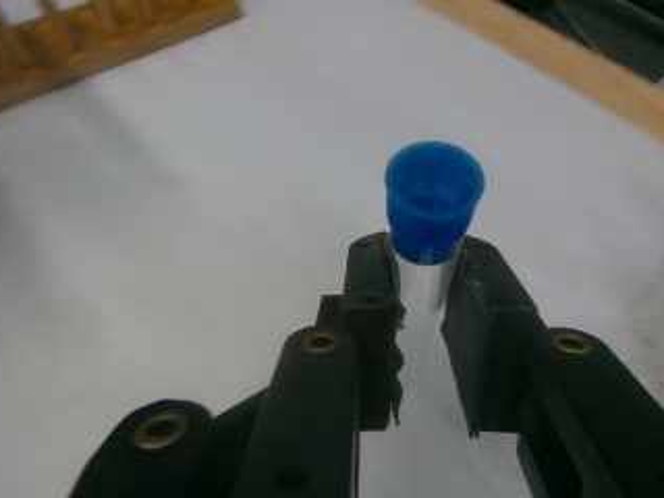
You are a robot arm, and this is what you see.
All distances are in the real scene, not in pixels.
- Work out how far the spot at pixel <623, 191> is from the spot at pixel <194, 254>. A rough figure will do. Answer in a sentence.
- I'd say 275mm.
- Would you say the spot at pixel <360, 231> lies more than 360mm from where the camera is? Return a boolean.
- False
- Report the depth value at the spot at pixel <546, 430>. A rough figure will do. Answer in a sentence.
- The camera is 66mm from the spot at pixel <546, 430>.
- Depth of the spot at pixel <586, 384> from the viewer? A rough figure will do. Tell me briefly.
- Roughly 59mm.
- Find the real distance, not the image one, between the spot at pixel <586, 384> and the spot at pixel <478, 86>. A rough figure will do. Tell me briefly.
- Somewhere around 331mm.
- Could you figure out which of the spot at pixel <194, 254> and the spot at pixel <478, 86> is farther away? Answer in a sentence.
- The spot at pixel <478, 86> is further away.
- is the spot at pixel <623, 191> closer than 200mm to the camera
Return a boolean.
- False
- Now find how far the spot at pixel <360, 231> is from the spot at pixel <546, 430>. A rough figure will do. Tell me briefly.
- Looks like 207mm.
